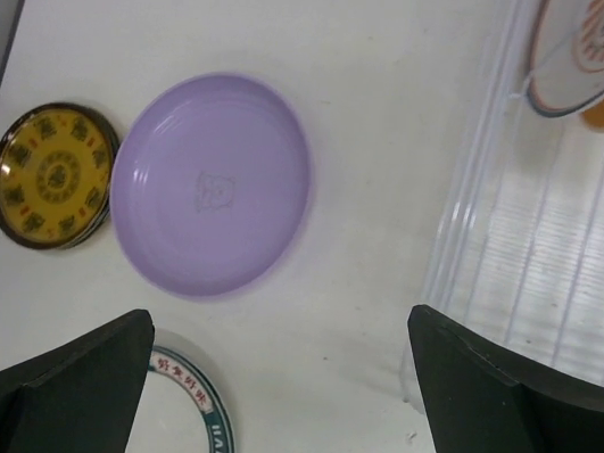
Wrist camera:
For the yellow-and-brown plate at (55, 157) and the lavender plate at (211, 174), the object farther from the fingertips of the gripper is the yellow-and-brown plate.
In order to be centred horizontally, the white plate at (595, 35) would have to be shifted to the left.
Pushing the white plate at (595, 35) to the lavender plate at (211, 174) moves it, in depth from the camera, farther
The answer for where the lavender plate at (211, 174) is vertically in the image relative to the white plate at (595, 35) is down.
